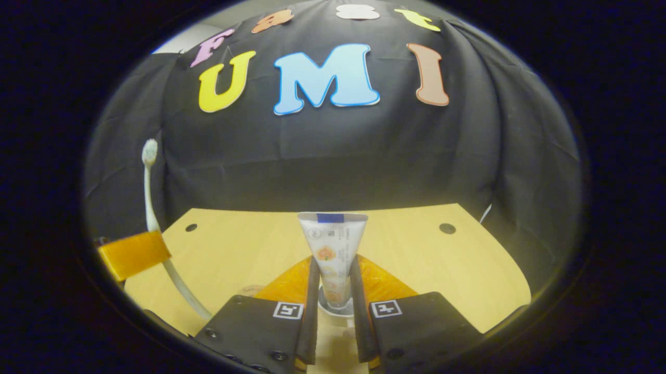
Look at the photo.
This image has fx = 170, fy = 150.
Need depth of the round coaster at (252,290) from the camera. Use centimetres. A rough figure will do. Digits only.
24
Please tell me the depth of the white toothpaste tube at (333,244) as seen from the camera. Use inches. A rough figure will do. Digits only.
5
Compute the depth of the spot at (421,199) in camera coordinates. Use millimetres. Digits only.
566
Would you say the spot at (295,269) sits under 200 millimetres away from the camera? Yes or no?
yes
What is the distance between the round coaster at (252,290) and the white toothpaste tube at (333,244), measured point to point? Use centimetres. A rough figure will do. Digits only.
27
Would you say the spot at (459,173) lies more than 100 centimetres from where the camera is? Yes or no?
no
